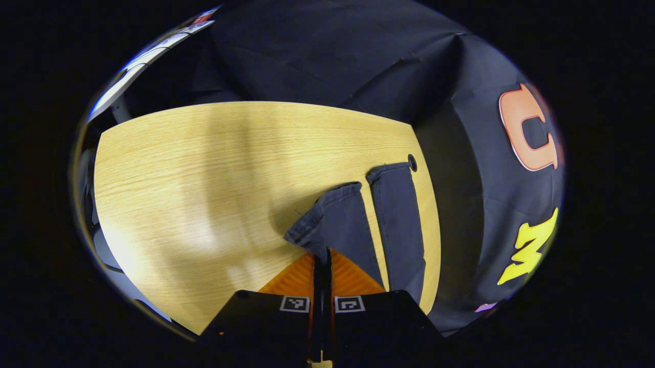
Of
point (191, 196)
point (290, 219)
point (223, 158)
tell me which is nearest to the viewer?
point (191, 196)

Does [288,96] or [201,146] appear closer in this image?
[201,146]

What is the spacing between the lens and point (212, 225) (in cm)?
12.1

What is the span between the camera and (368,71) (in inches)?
15.92

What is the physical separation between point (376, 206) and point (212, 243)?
23.4 cm

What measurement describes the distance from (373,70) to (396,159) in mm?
374

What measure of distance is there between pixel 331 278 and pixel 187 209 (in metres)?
0.140

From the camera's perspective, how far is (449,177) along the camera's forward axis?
1.348ft

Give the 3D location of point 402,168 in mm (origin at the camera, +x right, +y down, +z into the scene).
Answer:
(170, -47, 331)

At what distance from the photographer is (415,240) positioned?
0.330m

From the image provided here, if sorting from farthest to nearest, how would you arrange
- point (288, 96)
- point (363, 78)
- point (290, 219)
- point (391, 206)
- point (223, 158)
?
1. point (288, 96)
2. point (363, 78)
3. point (391, 206)
4. point (290, 219)
5. point (223, 158)

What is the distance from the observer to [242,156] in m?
0.152

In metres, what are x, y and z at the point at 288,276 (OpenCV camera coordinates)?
(-0.027, 0.073, 0.099)

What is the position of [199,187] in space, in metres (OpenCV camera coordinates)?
(-0.119, 0.000, 0.120)

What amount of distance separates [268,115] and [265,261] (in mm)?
192

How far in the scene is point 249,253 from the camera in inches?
5.36

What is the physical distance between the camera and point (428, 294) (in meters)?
0.392

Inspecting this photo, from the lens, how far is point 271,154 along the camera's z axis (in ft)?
0.567

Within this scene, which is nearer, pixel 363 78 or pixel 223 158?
pixel 223 158

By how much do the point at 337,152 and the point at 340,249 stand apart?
153 mm

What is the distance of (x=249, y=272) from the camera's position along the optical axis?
0.130 m

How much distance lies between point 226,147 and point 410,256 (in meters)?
0.406

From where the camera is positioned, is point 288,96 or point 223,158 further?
point 288,96
